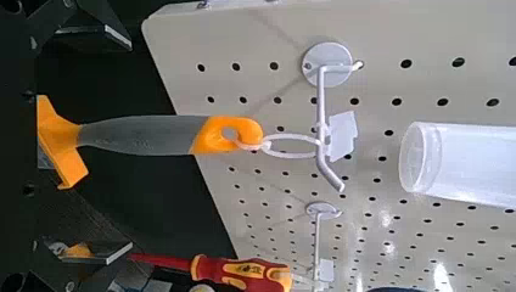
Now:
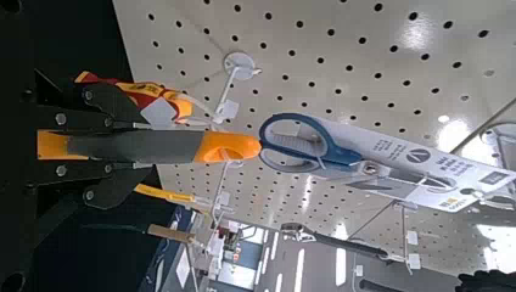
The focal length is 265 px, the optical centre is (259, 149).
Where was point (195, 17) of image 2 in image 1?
[276, 184]
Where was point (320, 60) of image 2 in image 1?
[403, 201]
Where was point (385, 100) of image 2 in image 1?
[485, 224]
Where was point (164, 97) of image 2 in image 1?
[269, 278]
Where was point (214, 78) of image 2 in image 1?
[298, 219]
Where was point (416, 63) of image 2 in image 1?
out of view
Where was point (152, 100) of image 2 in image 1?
[258, 282]
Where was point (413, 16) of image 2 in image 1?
hidden
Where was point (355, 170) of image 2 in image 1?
out of view
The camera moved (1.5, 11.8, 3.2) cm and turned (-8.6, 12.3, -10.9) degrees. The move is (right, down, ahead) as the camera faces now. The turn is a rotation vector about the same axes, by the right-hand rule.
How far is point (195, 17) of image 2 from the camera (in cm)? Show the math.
Match in image 1: (276, 184)
Lens distortion: small
Corrected for the turn = (276, 184) rotated by (8.6, -12.3, 10.9) degrees = (216, 141)
Parallax in y = 141 - 17 = 124 px
Pixels from centre = 141 - 149 = -8 px
Depth = (focal length × move down - pixels from centre × move ahead) / parallax = (265 × 11.8 - (-8) × 3.2) / 124 = (3127 - (-25.6)) / 124 = 3152.6 / 124 = 25.4 cm
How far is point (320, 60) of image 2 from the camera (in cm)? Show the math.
Match in image 1: (403, 201)
Lens distortion: small
Corrected for the turn = (403, 201) rotated by (8.6, -12.3, 10.9) degrees = (327, 177)
Parallax in y = 177 - 60 = 117 px
Pixels from centre = 177 - 149 = 28 px
Depth = (focal length × move down - pixels from centre × move ahead) / parallax = (265 × 11.8 - 28 × 3.2) / 117 = (3127 - 89.6) / 117 = 3037.4 / 117 = 26.0 cm
